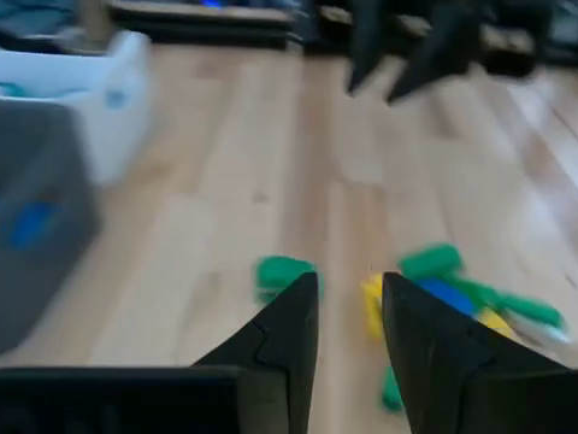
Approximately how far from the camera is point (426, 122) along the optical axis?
410 mm

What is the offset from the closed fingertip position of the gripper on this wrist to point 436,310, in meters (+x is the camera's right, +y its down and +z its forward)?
(0.012, -0.001, -0.030)

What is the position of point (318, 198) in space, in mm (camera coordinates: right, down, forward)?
(24, -15, 315)

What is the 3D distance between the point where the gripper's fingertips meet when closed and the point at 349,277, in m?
0.151

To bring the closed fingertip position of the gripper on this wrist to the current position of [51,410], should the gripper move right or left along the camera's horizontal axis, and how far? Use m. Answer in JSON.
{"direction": "left", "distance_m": 0.040}

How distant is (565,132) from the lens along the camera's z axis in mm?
399

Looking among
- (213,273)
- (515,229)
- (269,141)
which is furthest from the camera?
(269,141)

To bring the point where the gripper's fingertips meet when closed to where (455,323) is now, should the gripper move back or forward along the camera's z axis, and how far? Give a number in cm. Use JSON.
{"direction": "back", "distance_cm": 3.6}

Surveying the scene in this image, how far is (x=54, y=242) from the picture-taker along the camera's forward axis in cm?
24.8

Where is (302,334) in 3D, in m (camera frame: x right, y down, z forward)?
(0.003, 0.021, 0.070)

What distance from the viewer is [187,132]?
0.389 meters

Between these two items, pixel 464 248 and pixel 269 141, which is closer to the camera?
pixel 464 248

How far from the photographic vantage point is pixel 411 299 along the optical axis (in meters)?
0.084

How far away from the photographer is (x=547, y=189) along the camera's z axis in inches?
12.86

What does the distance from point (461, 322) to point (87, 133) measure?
0.283 metres

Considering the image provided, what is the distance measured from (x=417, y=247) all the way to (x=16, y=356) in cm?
25.1

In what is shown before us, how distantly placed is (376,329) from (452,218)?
0.128 meters

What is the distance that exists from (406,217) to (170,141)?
0.227m

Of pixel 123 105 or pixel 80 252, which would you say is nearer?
pixel 80 252

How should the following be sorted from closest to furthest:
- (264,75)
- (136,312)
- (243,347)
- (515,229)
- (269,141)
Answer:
(243,347) → (136,312) → (515,229) → (269,141) → (264,75)

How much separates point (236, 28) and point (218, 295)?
0.449 m

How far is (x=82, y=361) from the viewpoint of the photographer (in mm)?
214

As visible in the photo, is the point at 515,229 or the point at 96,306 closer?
the point at 96,306

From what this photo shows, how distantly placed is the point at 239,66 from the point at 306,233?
0.311m

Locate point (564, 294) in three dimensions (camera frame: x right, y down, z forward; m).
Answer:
(0.183, 0.052, 0.244)

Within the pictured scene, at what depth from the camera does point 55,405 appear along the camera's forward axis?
37mm

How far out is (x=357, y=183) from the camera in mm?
331
